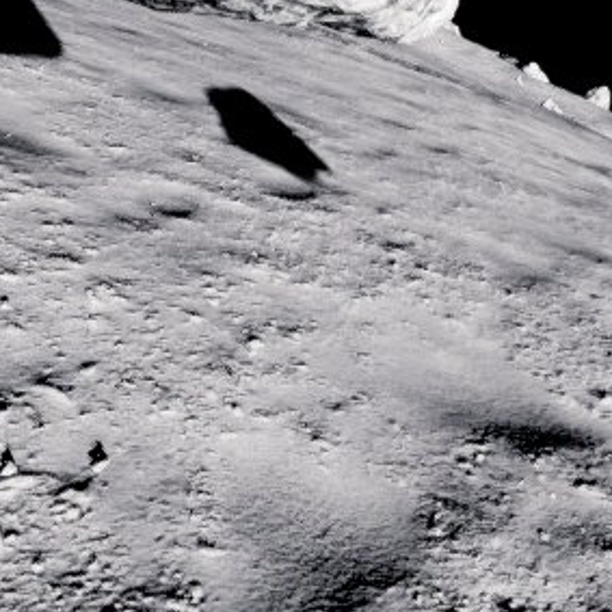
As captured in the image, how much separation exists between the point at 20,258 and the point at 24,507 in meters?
1.71

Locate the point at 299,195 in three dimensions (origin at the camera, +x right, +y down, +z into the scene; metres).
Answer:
(-0.03, -0.98, 6.06)

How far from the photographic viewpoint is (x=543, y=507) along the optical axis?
10.8 feet

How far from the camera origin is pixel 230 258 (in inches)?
181

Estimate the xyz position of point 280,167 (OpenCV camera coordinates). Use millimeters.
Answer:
(-215, -1324, 6562)

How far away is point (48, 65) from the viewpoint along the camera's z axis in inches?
272

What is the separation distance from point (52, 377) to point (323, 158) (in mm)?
4731

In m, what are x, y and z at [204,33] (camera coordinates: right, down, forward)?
(-1.66, -4.62, 11.71)

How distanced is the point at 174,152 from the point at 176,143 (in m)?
0.24

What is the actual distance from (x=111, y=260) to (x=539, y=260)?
420 cm

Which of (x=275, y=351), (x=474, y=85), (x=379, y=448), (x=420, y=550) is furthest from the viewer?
(x=474, y=85)

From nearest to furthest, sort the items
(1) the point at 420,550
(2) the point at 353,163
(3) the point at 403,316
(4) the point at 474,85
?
(1) the point at 420,550 → (3) the point at 403,316 → (2) the point at 353,163 → (4) the point at 474,85

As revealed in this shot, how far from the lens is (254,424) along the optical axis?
127 inches

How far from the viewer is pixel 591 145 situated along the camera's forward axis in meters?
16.3

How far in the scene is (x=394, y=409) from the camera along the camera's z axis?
3.64 meters

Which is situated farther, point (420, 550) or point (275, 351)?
point (275, 351)

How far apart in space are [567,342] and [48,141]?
4138 millimetres

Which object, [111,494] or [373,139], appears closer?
[111,494]

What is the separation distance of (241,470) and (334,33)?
1658 cm

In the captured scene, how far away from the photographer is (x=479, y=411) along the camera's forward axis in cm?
386

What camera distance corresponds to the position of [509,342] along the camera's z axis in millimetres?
4767

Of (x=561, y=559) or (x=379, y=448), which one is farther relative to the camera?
(x=379, y=448)

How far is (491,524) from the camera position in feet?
10.1
